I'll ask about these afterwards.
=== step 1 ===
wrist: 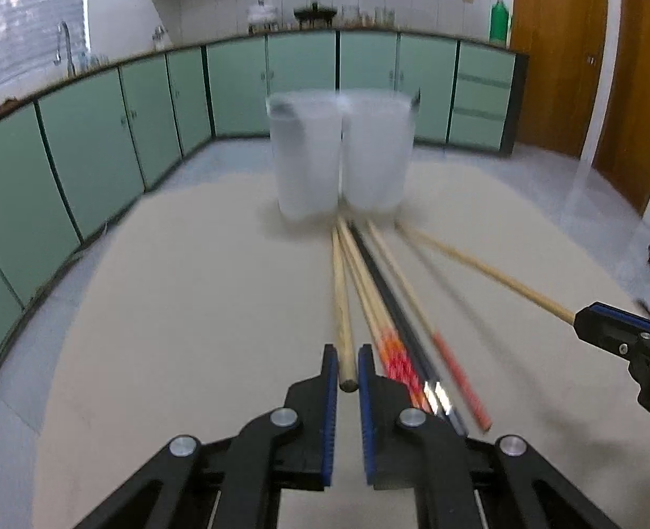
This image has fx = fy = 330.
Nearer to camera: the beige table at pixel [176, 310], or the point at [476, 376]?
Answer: the point at [476, 376]
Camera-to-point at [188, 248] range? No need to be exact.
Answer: 13 inches
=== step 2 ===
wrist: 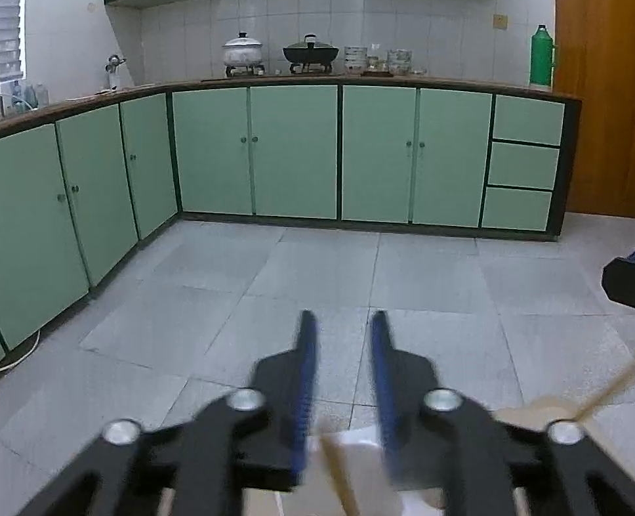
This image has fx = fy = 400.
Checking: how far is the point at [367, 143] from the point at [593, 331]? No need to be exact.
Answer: 52 inches
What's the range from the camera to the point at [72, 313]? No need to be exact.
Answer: 56 inches
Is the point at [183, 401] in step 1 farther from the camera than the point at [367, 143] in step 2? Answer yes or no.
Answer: no
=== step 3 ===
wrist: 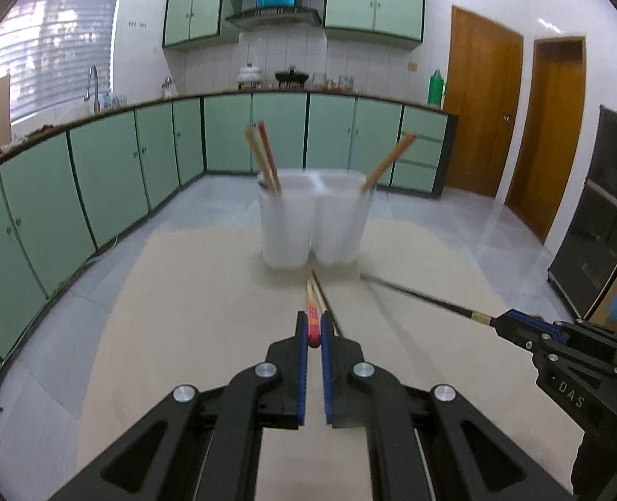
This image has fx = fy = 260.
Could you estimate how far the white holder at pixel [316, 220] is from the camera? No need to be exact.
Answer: 13 inches
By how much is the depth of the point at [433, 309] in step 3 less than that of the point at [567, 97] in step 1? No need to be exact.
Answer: 62 inches
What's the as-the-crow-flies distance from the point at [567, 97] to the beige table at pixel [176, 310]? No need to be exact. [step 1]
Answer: 120 inches
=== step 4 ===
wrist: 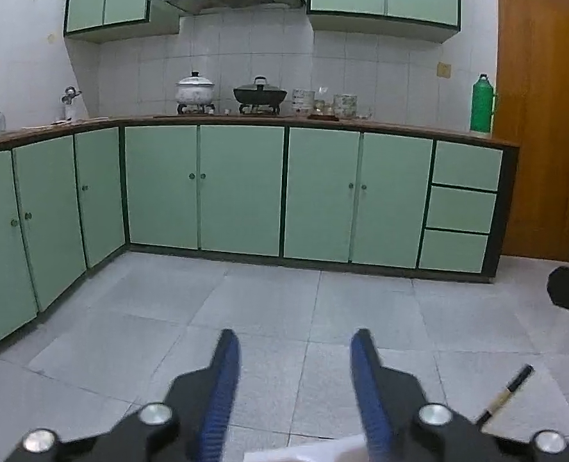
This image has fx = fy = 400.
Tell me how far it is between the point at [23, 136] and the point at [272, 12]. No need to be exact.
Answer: 67 inches
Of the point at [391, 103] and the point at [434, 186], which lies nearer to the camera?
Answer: the point at [434, 186]
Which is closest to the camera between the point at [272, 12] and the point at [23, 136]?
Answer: the point at [23, 136]
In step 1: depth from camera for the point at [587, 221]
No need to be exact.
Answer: 52 inches
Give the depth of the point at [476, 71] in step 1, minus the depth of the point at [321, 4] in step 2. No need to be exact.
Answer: -19 inches
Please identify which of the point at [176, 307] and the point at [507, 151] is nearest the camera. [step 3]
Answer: the point at [176, 307]
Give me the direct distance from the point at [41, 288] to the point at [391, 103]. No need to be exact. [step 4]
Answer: 85 inches
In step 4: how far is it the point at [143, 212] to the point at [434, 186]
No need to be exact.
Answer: 63 inches
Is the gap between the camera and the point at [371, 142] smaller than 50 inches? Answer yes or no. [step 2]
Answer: no
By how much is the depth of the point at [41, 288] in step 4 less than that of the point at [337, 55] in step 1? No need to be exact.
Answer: 11 inches
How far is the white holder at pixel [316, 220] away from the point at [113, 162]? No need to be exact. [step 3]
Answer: 56 inches
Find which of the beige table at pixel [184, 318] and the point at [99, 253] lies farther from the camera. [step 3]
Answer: the point at [99, 253]
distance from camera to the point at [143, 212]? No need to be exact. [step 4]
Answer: 86 inches
